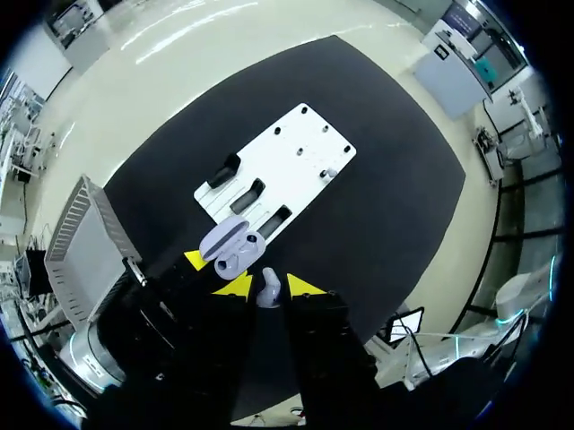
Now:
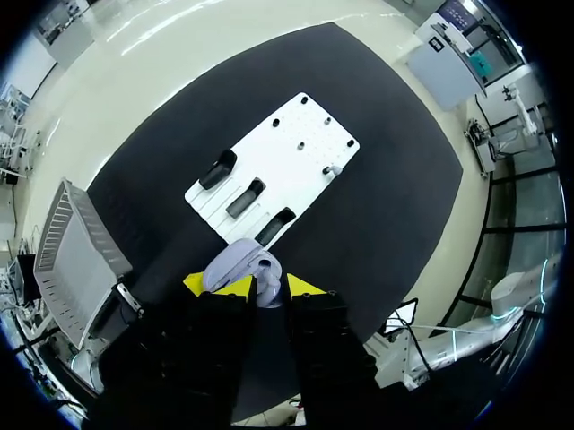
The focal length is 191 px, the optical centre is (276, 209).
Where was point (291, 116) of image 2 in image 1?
[292, 124]
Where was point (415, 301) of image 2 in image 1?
[421, 310]
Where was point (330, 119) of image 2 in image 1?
[328, 127]
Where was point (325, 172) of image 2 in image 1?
[321, 175]
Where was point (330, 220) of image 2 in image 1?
[327, 220]
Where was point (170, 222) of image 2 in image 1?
[179, 218]
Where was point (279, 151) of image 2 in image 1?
[280, 157]
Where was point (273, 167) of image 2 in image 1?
[274, 170]
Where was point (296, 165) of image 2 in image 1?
[295, 168]
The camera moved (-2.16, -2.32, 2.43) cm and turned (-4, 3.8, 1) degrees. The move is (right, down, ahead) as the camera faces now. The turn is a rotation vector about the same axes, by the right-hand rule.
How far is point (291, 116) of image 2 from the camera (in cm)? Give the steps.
Match in image 1: (292, 124)
Lens distortion: too large to triangulate
Depth ~ 31.8 cm
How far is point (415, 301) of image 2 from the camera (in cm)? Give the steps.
Match in image 1: (421, 310)
Lens distortion: too large to triangulate
Depth ~ 71.5 cm
